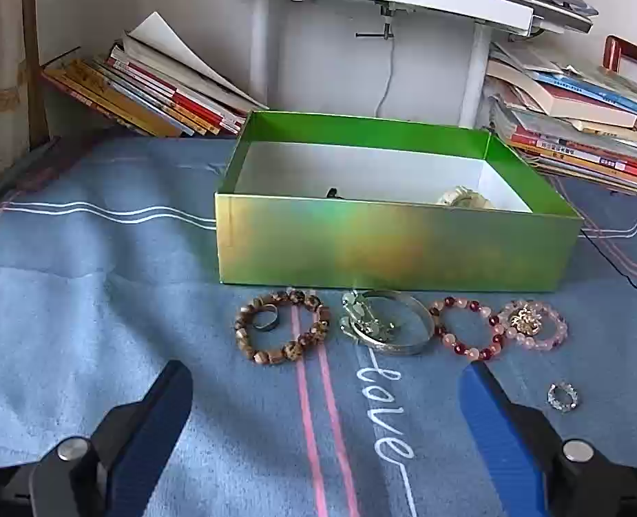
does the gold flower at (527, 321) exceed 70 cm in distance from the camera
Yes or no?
no
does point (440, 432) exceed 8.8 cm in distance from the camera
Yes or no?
yes
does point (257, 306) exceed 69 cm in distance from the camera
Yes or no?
no
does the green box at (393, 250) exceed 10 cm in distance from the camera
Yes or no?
yes
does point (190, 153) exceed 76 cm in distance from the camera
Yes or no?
no
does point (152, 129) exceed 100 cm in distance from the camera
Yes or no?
no
